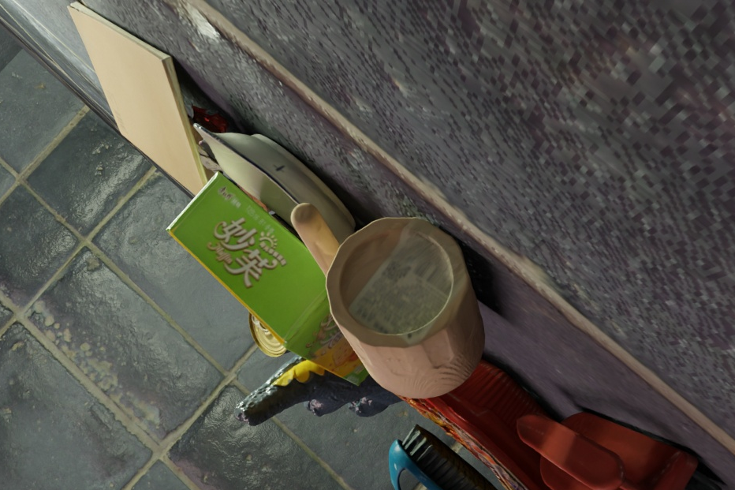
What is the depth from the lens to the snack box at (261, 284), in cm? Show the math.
Edge pixels: (193, 197), (366, 375)
True size across the view: about 22.4 cm
Size in the image = sqrt((366 - 193)^2 + (375 - 197)^2) = 248 px
Focal length: about 720 px
Depth = focal length * true size / size in the image = 720 * 22.4 / 248 = 65.0 cm
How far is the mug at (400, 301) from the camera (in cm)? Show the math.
Edge pixels: (311, 205), (394, 394)
True size across the view: about 12.7 cm
Size in the image = sqrt((394 - 311)^2 + (394 - 205)^2) = 206 px
Depth = focal length * true size / size in the image = 720 * 12.7 / 206 = 44.4 cm
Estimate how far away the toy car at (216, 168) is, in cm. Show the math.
Edge pixels: (200, 141), (269, 212)
True size across the view: about 10.8 cm
Size in the image = sqrt((269 - 200)^2 + (212 - 141)^2) = 99 px
Depth = focal length * true size / size in the image = 720 * 10.8 / 99 = 78.5 cm
